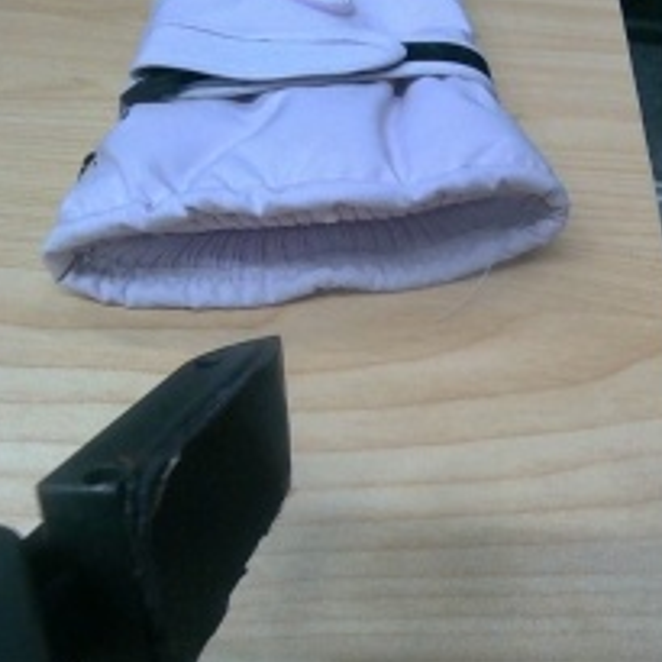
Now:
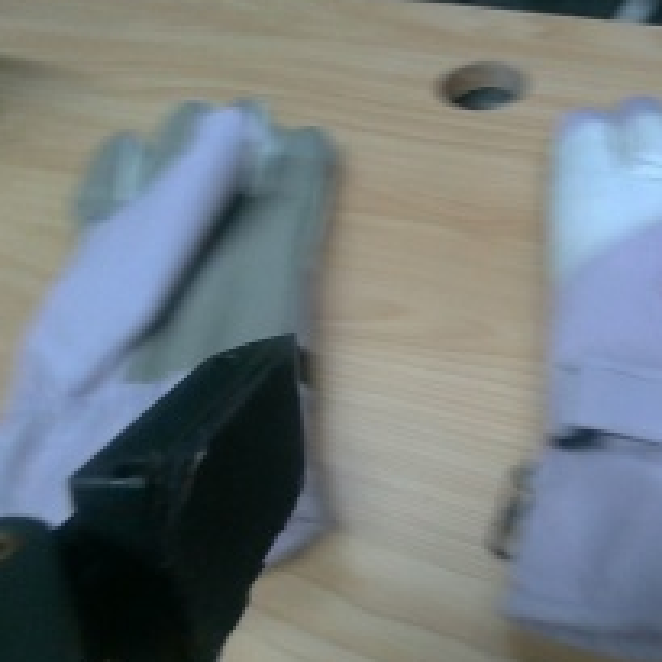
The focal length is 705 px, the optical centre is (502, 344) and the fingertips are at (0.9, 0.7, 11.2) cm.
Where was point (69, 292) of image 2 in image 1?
out of view
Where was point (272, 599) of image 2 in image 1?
out of view
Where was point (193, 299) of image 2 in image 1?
out of view
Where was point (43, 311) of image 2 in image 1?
out of view
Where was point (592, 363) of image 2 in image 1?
[170, 22]
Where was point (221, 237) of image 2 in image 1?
out of view
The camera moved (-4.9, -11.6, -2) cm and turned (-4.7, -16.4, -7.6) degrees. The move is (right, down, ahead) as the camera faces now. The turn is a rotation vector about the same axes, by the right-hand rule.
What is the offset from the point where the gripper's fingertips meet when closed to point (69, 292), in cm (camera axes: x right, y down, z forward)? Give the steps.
Match in image 1: out of view, so can't triangulate
Estimated depth ≈ 25.4 cm
Right of the camera ≈ -15.8 cm
Down from the camera ≈ -1.9 cm
Offset = (right, down, depth) - fingertips = (-15.8, -1.9, 25.4) - (0.9, 0.7, 11.2) = (-16.7, -2.6, 14.2) cm
Between the fingers? no
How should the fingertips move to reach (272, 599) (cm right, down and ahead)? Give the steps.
Match in image 1: out of view, so can't triangulate
Estimated depth ≈ 21.5 cm
Right of the camera = (x - centre x) · depth / focal length = (272 - 502) · 21.5 / 705 = -7.0 cm
Down from the camera = (y - centre y) · depth / focal length = (599 - 344) · 21.5 / 705 = 7.8 cm
Offset = (right, down, depth) - fingertips = (-7.0, 7.8, 21.5) - (0.9, 0.7, 11.2) = (-7.9, 7.1, 10.3) cm
Between the fingers? no
